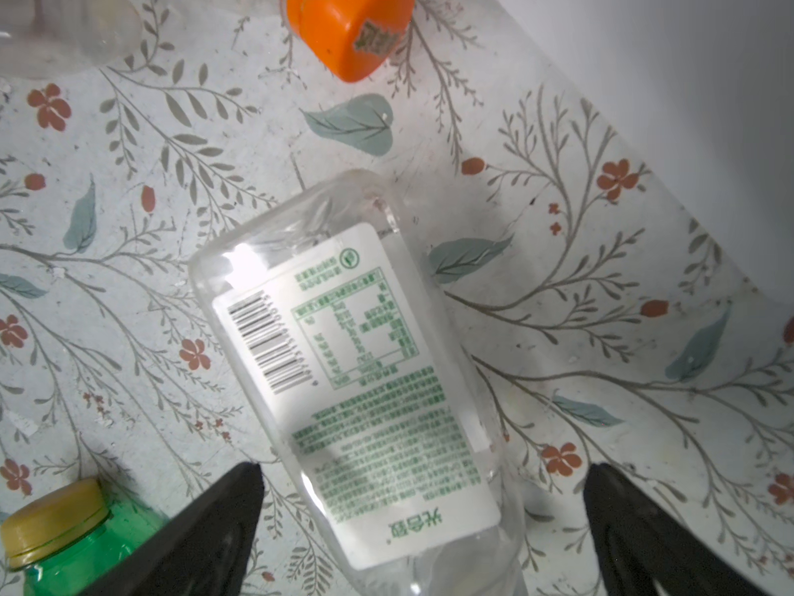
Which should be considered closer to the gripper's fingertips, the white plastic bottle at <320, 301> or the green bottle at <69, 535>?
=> white plastic bottle
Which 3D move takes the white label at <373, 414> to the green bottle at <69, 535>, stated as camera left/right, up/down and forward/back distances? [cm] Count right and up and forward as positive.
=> [-13.7, -6.3, 4.3]
